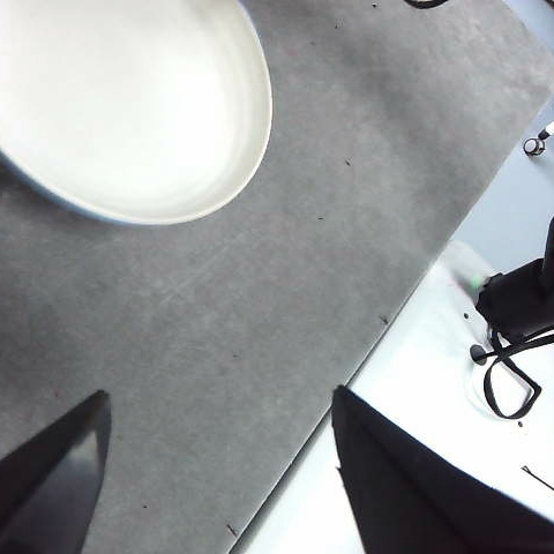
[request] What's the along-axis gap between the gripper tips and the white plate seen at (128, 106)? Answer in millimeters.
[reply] 283
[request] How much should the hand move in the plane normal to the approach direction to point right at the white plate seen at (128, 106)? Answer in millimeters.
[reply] 68 to the left / 54 up
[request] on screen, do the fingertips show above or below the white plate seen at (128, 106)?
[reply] below
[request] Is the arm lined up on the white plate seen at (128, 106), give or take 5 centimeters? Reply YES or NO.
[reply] NO
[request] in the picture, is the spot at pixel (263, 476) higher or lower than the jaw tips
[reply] lower
